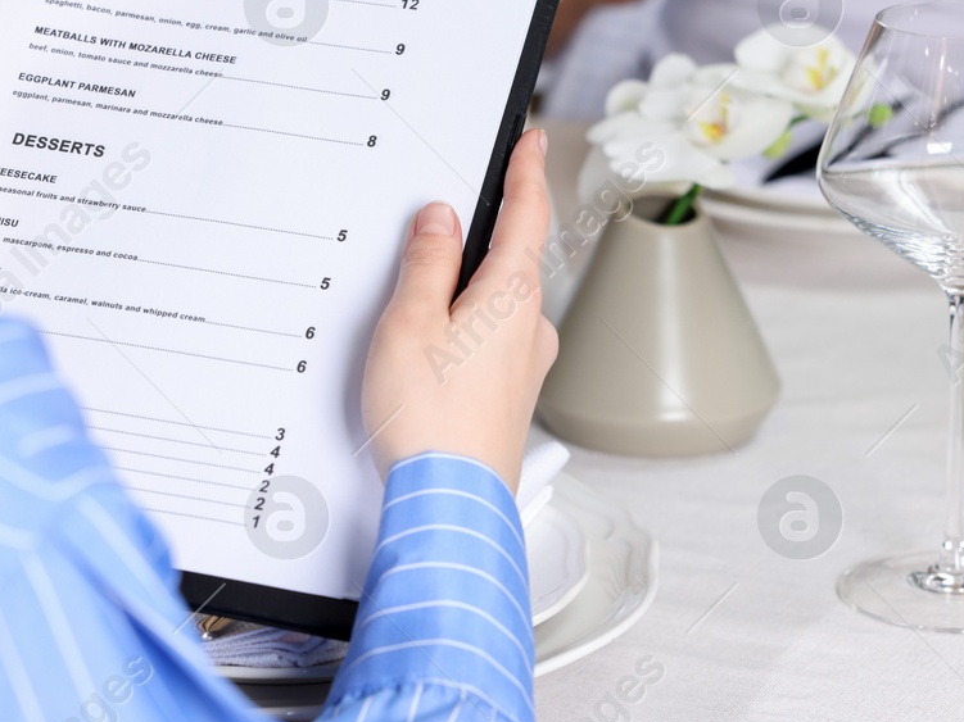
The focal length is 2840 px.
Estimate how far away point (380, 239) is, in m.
0.955
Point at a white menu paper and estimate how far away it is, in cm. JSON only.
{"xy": [215, 157], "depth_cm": 97.2}
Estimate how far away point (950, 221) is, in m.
1.016
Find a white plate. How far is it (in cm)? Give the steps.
Position in the image: (570, 621)
Opposite edges: (262, 707), (656, 552)
Size in the image = sqrt((656 - 262)**2 + (707 - 552)**2) = 423 px
True size ~ 15.2 cm
Depth = focal length * true size / size in the image = 2840 * 15.2 / 423 = 102.1 cm
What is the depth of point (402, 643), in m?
0.867
